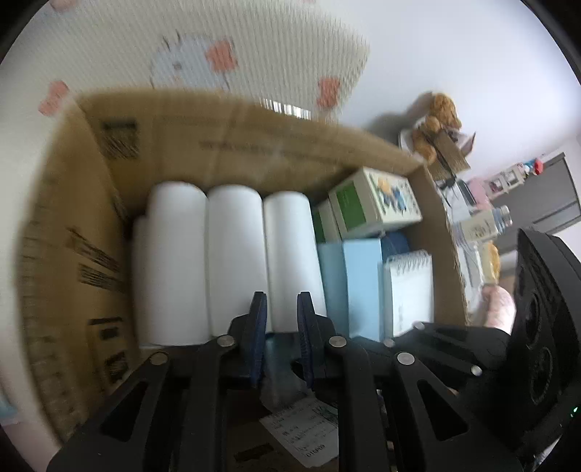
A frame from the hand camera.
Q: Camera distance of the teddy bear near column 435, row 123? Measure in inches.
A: 18.0
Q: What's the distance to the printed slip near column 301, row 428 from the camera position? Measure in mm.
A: 140
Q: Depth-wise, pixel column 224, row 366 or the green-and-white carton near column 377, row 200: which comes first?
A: pixel column 224, row 366
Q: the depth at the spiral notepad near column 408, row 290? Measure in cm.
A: 17.2
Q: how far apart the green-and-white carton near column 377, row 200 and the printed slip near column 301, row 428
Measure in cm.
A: 19.9
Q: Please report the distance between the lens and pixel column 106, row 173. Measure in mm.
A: 95
